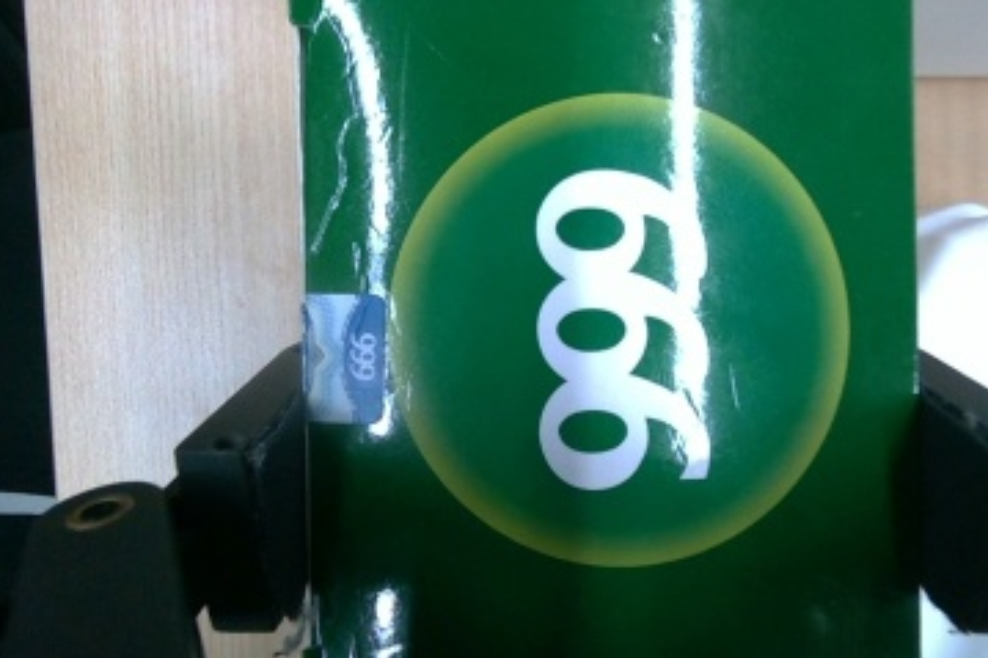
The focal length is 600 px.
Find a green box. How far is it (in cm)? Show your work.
Position in the image: (609, 309)
Edge pixels: (306, 332), (912, 327)
Span in the image = sqrt((912 - 306)^2 + (332 - 327)^2) = 606 px
Real span ≈ 7.9 cm
Distance = focal length * real span / span in the image = 600 * 7.9 / 606 = 7.8 cm
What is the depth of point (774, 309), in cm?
7.7
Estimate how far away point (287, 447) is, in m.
0.072
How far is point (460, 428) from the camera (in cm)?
7.7
